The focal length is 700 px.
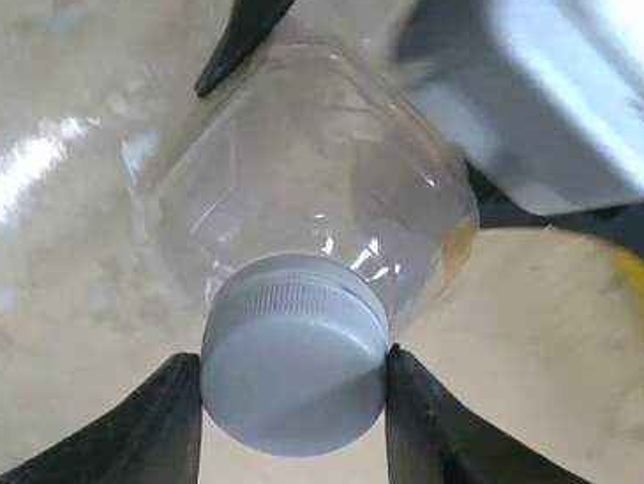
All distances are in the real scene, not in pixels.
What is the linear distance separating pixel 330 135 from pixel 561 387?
16.85 inches

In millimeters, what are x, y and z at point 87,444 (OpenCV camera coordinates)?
(-32, 27, 92)

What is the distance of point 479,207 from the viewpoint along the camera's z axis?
0.219 m

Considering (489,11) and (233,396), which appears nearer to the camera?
(489,11)

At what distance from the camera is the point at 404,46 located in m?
0.103

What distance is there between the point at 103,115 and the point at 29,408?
6.59 inches

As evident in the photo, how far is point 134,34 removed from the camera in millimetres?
334

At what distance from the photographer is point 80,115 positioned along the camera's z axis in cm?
33.6

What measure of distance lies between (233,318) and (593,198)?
0.226 ft

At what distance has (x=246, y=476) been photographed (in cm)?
45.0

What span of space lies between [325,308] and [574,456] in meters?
0.520

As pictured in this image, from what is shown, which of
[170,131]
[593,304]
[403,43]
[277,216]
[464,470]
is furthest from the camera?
[593,304]

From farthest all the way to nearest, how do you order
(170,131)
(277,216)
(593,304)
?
(593,304) > (170,131) > (277,216)

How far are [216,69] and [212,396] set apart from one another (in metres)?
0.120

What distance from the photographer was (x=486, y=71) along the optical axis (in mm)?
93

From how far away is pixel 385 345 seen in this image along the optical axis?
0.144m

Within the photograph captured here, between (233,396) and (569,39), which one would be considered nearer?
(569,39)

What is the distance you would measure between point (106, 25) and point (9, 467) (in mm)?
247

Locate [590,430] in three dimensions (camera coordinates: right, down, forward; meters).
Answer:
(0.223, 0.157, 0.576)

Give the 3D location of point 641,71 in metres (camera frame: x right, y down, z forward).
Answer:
(0.041, -0.022, 0.092)

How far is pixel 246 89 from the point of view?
189 mm

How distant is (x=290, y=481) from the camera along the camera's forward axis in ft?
1.531

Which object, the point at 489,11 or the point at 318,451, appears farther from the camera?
the point at 318,451
